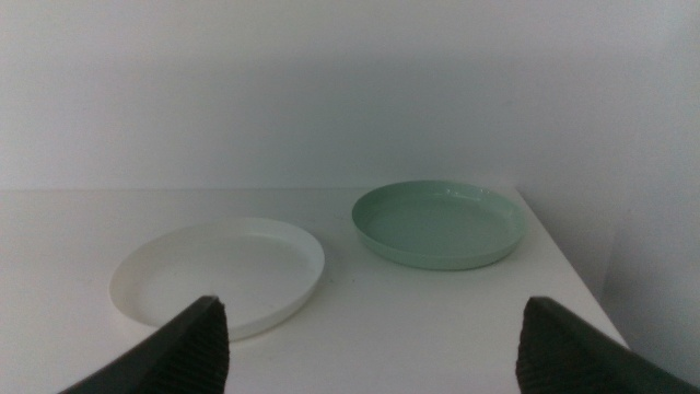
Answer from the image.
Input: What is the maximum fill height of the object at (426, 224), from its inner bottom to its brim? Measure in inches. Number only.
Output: 0.7
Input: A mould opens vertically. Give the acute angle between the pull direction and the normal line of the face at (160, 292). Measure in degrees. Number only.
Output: 1
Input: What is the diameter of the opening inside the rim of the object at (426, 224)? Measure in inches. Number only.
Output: 7.0
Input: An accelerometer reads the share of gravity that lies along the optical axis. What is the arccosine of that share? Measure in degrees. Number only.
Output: 66
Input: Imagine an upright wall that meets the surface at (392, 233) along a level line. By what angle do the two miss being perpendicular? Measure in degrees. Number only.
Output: 0
